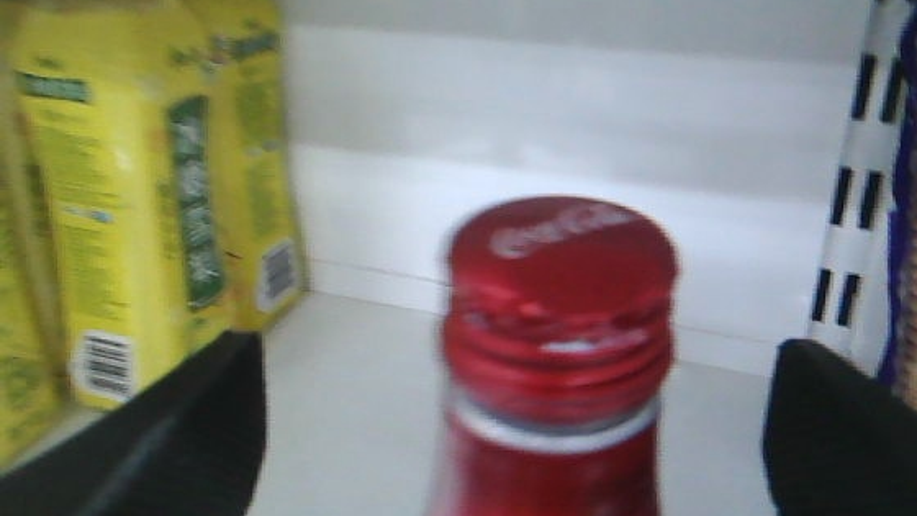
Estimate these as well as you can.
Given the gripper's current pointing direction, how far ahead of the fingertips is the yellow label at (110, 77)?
Only counting the approach direction, the yellow label at (110, 77) is forward of the fingertip plane by 199 millimetres.
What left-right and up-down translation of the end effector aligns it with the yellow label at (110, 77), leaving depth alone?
In the plane normal to the approach direction, the tool must move to align with the yellow label at (110, 77) by 154 millimetres left and 2 millimetres up.
